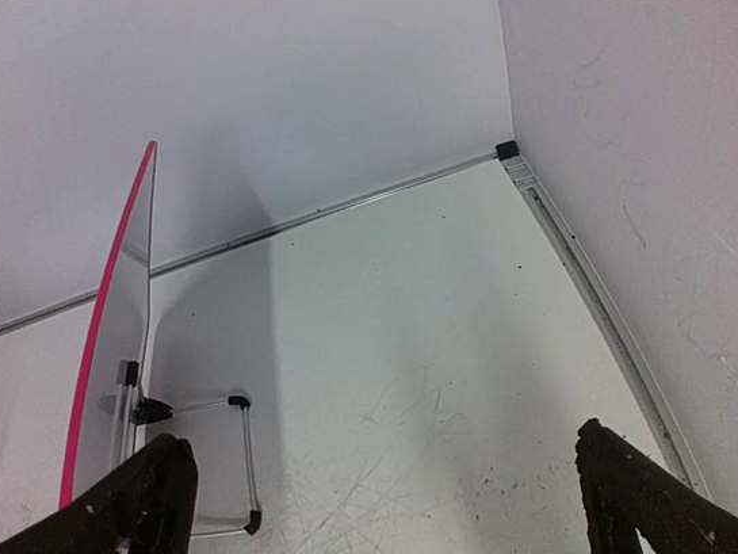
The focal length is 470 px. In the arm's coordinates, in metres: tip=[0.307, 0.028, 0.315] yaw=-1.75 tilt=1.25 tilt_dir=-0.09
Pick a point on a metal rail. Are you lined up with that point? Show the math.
Metal rail: at (595, 297)
Spot straight below the gripper: below the image
Error right in the image ≈ 0.144 m
Error up in the image ≈ 0.236 m
Image right, in the arm's axes = (cos(yaw), sin(yaw)) = (cos(-1.75), sin(-1.75)) = (-0.178, -0.984)
Image up, in the arm's axes = (-sin(yaw), cos(yaw)) = (0.984, -0.178)
Move = error right * image right + error up * image up = 0.144 * (-0.178, -0.984) + 0.236 * (0.984, -0.178) = (0.207, -0.184) m
Target = tip + move = (0.307, 0.028) + (0.207, -0.184) = (0.514, -0.156) m
Distance to move = sqrt(0.207^2 + (-0.184)^2) = 0.277 m
Lined up (within 0.02 m)? 0.277 >= 0.02, so no
